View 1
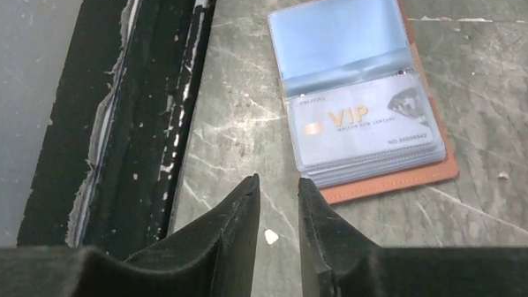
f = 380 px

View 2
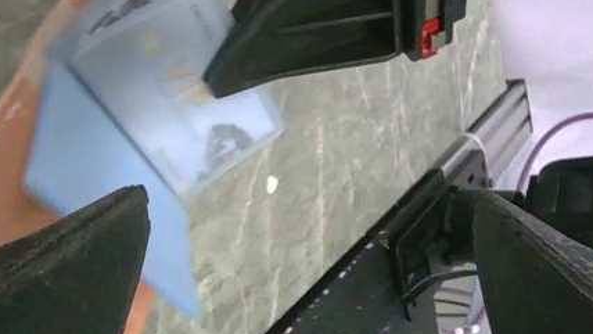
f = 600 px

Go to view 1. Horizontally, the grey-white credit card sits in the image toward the right.
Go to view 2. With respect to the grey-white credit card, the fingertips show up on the right side of the frame.
